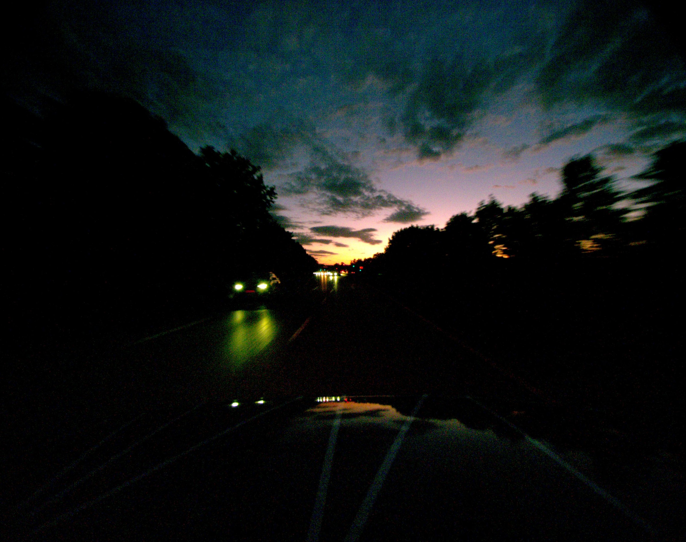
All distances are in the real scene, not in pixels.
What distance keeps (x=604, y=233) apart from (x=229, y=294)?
99.5ft

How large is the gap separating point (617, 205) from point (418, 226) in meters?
42.0

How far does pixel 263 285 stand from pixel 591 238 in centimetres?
2512

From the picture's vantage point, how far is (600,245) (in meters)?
17.5

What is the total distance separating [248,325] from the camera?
24.9 feet

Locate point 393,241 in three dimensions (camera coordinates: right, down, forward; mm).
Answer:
(13150, -8688, 64642)

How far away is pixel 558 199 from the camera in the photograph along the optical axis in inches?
746

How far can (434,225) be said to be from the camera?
52267mm

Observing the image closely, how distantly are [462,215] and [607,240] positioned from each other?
1863 centimetres

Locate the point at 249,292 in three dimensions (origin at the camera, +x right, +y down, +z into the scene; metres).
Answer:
(-5.03, 0.99, 12.81)

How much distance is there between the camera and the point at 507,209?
30.2 m

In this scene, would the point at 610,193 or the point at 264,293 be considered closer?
the point at 264,293

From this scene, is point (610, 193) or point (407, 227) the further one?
point (407, 227)

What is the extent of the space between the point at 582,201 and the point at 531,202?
6265 millimetres

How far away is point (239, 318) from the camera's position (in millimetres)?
8883

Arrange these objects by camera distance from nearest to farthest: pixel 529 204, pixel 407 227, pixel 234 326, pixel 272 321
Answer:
1. pixel 234 326
2. pixel 272 321
3. pixel 529 204
4. pixel 407 227

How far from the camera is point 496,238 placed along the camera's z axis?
2919 cm

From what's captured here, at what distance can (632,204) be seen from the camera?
14117 mm

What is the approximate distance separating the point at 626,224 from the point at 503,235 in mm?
13457

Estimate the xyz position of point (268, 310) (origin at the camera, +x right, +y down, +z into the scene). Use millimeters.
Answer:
(-3334, 1615, 10556)

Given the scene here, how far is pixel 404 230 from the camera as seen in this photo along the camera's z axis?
2458 inches

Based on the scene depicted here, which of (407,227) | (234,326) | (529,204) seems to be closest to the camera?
(234,326)
